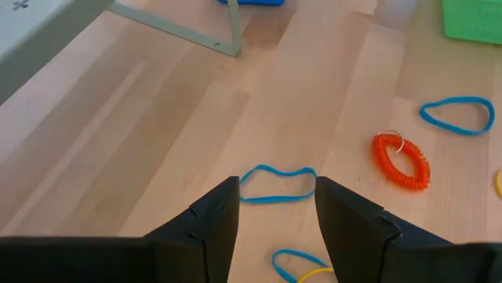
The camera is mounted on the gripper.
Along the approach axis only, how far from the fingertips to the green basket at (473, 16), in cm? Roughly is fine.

That'd be 24 cm.

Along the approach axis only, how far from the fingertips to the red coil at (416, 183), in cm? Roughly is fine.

That'd be 10 cm.

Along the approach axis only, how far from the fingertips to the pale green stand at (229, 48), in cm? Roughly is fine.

That'd be 23 cm.

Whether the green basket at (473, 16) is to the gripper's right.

Yes.

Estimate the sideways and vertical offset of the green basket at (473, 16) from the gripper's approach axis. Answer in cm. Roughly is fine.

It's 26 cm to the right and 10 cm up.

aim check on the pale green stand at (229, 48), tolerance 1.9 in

No.

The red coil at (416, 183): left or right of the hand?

Right, as far as I can tell.

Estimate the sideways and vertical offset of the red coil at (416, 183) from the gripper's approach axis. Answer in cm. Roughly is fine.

The in-plane displacement from the gripper axis to the red coil at (416, 183) amounts to 14 cm to the right and 6 cm down.

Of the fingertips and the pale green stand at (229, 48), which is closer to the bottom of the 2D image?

The fingertips are nearer the bottom of the 2D image than the pale green stand at (229, 48).

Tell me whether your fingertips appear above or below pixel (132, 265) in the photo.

In the photo, the fingertips are above pixel (132, 265).

